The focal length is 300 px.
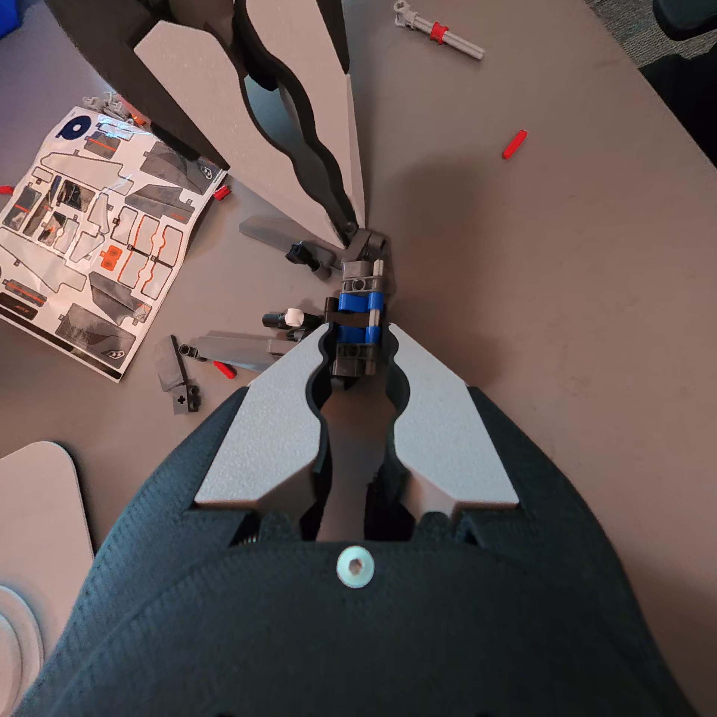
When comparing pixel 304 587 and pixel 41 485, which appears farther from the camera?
pixel 41 485

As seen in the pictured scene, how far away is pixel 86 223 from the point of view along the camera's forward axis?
20.6cm

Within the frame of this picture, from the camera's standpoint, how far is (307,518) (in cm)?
15.9

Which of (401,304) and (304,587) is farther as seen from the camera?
(401,304)

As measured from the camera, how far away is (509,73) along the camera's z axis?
168 millimetres

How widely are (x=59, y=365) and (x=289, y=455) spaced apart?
230 mm

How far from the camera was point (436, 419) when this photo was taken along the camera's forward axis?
0.270ft

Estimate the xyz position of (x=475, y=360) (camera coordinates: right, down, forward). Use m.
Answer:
(0.060, 0.001, 0.153)

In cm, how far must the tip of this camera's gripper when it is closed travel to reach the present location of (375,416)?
4.8

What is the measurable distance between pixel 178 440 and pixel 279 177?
0.156 meters

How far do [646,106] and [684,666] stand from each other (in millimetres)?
253

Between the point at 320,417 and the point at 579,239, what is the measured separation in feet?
0.518

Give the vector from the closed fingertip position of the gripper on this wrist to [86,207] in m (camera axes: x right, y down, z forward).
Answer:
(-0.187, -0.089, 0.055)

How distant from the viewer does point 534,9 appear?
16.9 centimetres

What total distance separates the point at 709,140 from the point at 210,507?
398mm

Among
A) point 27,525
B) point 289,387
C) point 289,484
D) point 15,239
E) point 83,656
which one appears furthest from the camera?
point 15,239

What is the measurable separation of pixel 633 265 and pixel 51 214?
36.1 cm

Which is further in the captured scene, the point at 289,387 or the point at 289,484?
the point at 289,387

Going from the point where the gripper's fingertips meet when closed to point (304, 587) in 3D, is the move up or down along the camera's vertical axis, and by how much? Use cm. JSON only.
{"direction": "down", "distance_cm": 5.1}

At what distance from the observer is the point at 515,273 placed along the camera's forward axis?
15.5cm

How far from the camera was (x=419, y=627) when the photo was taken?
43mm

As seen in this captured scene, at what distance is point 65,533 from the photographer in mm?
184

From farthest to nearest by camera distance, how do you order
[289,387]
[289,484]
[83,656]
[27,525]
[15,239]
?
[15,239] > [27,525] > [289,387] > [289,484] > [83,656]

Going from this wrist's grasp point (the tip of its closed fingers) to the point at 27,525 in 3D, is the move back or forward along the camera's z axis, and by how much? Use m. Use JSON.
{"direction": "forward", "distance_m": 0.039}

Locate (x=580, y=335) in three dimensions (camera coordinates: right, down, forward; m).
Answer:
(0.107, -0.011, 0.145)

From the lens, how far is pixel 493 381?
15.0 centimetres

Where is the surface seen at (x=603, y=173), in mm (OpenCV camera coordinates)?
(124, -94, 152)
